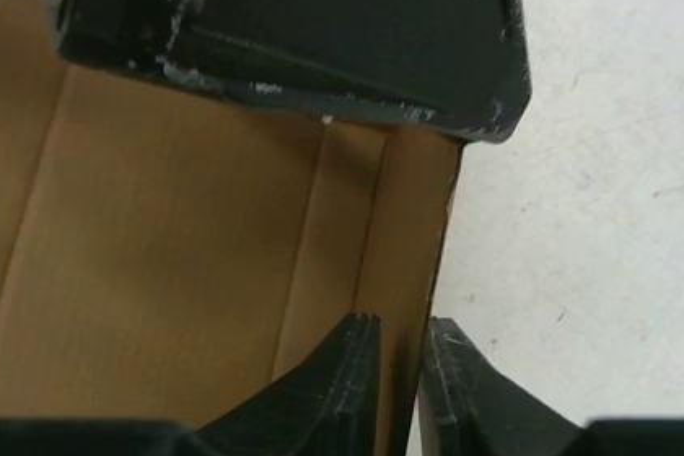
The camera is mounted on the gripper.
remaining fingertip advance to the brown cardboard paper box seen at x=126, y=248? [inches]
1.4 in.
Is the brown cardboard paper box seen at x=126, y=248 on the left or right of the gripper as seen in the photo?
Left.
